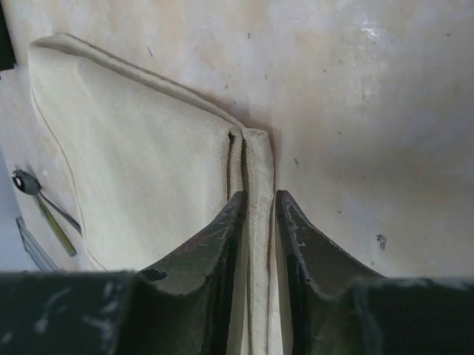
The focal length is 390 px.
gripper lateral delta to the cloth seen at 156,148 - left: 6 cm
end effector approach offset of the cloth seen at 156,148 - 7 cm
